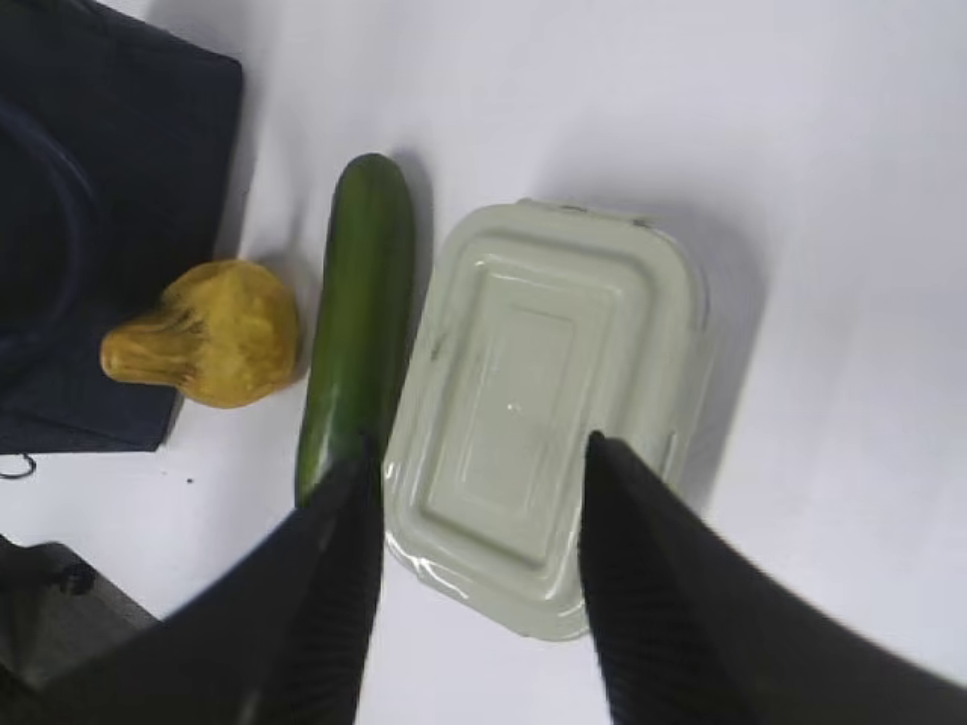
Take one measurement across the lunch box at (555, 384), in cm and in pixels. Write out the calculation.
Physical span ≈ 14.4 cm
Opposite edges: (495, 620), (600, 212)
Span in the image = sqrt((600 - 495)^2 + (620 - 212)^2) = 421 px
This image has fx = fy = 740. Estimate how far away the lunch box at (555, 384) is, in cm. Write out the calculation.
Distance = focal length * physical span / span in the image = 740 * 14.4 / 421 = 25.3 cm
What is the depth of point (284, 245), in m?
0.403
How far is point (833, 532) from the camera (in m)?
0.256
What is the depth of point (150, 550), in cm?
43.9
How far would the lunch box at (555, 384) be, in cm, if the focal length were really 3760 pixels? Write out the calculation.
Distance = focal length * physical span / span in the image = 3760 * 14.4 / 421 = 128.6 cm
